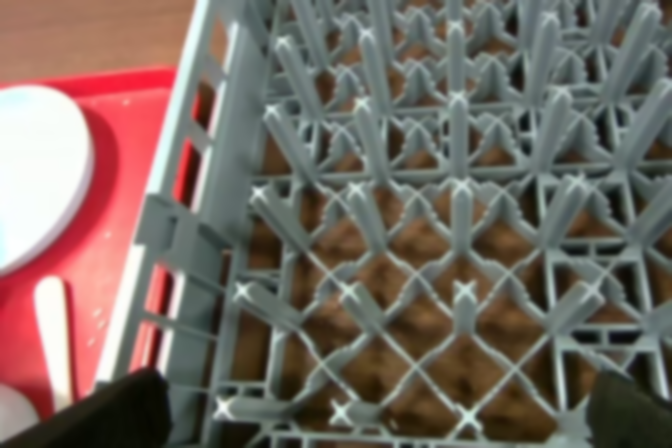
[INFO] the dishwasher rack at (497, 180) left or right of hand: Right
